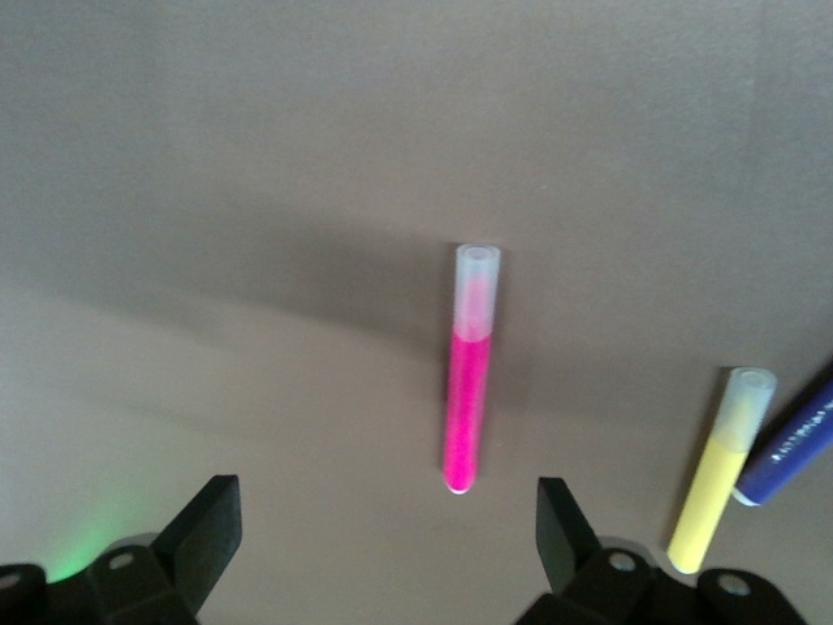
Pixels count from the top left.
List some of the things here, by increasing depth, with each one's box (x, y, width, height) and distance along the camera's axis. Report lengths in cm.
pink marker: [444, 245, 56, 248], 18.3 cm
yellow marker: [668, 367, 108, 206], 19.4 cm
dark blue marker: [734, 379, 99, 126], 19.8 cm

